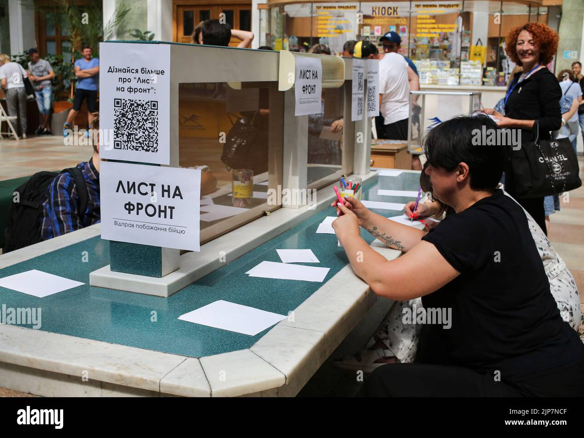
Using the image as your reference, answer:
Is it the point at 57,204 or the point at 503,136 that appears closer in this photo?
the point at 503,136

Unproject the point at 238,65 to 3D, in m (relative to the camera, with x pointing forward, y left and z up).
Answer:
(2.46, 0.20, 0.59)

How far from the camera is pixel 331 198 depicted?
370 centimetres

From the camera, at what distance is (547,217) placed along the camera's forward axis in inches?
219

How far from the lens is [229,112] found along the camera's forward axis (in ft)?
8.98

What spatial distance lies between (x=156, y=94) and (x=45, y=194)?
71.1 inches

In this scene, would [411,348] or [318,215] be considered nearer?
[411,348]

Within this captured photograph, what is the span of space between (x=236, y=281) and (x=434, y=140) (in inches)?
33.9

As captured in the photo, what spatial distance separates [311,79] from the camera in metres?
3.15

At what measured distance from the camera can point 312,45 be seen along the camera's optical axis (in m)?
13.7

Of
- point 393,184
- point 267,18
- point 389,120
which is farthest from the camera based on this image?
point 267,18

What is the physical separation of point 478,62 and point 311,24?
3.65 metres

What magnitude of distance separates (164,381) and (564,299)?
1.79 metres

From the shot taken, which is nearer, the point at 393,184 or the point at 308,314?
the point at 308,314

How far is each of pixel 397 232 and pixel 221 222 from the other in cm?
76

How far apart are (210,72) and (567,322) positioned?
1715 mm

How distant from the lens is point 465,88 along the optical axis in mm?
13298

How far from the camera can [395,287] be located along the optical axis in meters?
2.10

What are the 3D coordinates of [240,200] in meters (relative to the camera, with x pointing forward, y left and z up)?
(2.99, 0.24, 0.08)

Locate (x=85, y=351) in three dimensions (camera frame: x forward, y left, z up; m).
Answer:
(1.74, 0.56, -0.36)

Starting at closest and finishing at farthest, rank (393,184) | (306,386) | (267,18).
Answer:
(306,386)
(393,184)
(267,18)

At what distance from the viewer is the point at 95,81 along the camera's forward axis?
14.0 meters

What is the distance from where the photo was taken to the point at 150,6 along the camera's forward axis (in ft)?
51.4
